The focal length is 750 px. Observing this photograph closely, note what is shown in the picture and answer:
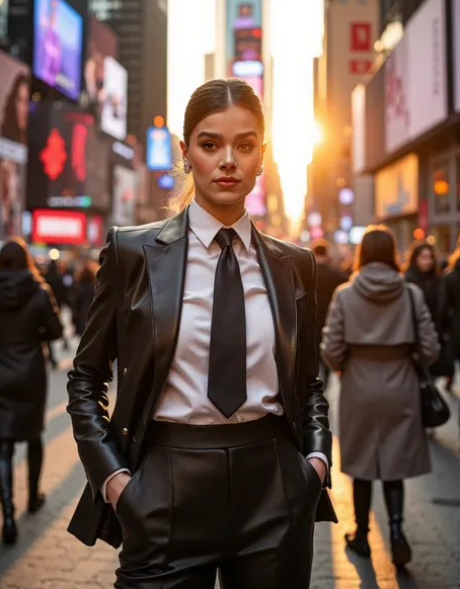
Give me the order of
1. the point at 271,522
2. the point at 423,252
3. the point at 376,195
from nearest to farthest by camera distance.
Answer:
the point at 271,522 < the point at 423,252 < the point at 376,195

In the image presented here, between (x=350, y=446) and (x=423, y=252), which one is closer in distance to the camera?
(x=350, y=446)

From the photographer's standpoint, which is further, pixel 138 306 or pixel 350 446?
pixel 350 446

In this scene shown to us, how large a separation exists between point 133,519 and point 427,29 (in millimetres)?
23460

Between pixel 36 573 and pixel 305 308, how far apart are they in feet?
9.98

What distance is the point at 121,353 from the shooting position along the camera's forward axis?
7.61ft

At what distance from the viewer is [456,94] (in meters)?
20.0

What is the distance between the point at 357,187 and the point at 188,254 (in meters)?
57.0

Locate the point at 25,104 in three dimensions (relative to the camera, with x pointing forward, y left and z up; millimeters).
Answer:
(59146, 16164, 15042)

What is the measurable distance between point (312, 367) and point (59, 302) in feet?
47.2

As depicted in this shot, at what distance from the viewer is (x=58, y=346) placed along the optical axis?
62.4ft

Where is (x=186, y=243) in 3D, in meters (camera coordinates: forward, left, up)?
(2.29, 0.13, 0.16)

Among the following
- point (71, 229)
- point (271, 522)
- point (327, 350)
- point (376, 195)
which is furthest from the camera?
point (71, 229)

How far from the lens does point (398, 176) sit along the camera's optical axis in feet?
105

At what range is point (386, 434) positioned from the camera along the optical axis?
16.4 ft

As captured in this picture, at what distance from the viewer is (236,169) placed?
226 cm

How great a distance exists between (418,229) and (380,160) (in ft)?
22.9

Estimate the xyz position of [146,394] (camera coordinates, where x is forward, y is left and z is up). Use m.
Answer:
(2.21, 0.25, -0.29)

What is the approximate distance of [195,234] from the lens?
233cm

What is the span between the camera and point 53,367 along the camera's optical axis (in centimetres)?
1456

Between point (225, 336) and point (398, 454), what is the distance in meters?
3.15

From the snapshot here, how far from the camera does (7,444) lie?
5.66m

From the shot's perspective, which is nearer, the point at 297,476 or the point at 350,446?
the point at 297,476
